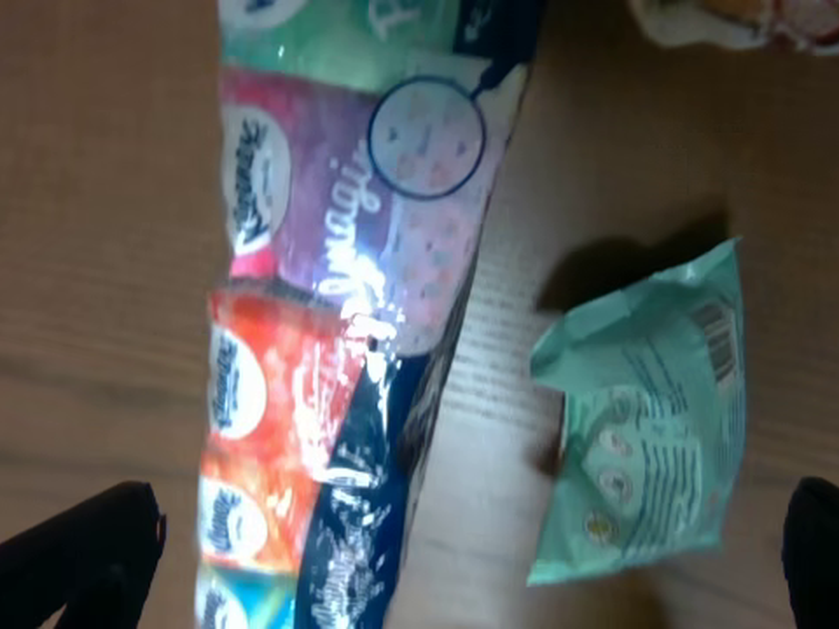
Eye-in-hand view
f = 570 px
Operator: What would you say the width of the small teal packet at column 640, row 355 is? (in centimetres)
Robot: 5.7
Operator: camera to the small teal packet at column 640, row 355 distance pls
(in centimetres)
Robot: 16.8
